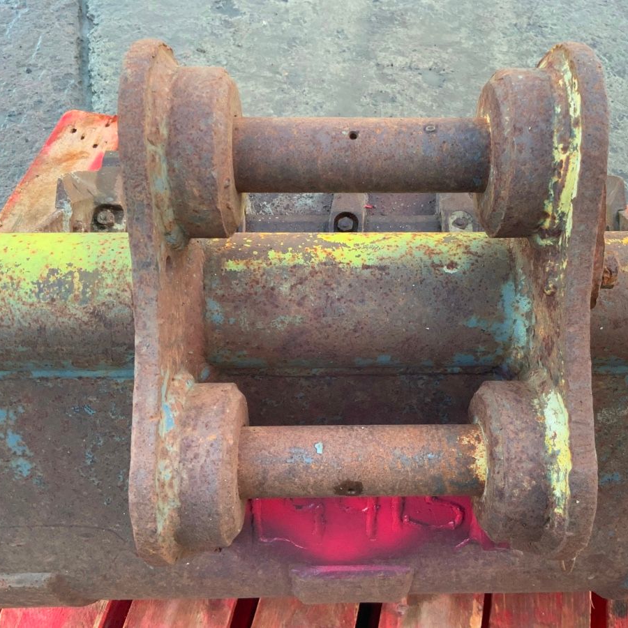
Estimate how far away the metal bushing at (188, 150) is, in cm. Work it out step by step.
Opposite edges: (170, 50), (175, 225)
Actual size ≈ 12.1 cm
Size in pixels = √((175 - 170)² + (225 - 50)²) = 175 px
Focal length ≈ 700 px
Distance = focal length × actual size / size in pixels = 700 × 12.1 / 175 = 48.4 cm
